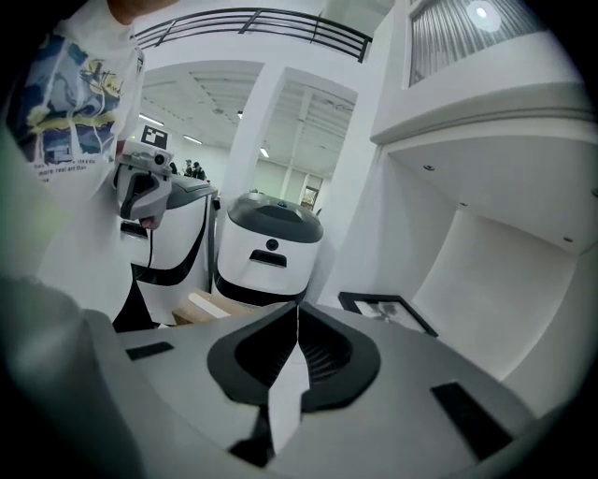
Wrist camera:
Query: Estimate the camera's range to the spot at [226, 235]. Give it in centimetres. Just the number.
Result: 61
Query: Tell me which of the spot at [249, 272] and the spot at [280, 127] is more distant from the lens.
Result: spot at [280, 127]
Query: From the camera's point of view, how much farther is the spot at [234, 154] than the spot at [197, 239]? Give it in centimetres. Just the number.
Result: 40
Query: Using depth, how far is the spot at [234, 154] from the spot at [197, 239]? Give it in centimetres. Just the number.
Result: 86
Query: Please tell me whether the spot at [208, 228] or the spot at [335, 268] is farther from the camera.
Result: spot at [208, 228]
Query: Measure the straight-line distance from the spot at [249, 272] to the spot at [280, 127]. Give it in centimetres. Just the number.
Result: 345
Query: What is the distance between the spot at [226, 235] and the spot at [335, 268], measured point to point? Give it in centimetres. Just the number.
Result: 56
